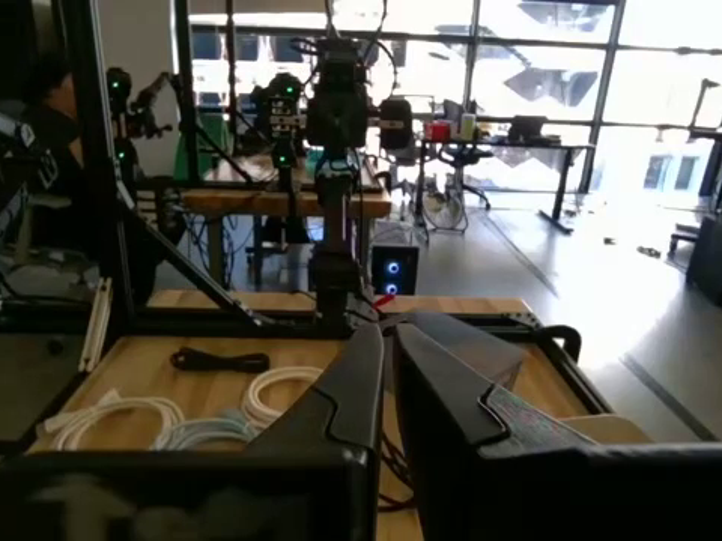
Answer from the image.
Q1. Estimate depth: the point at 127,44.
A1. 3.40 meters

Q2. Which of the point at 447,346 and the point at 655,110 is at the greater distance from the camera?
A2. the point at 655,110

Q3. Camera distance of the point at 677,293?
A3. 3.11 meters

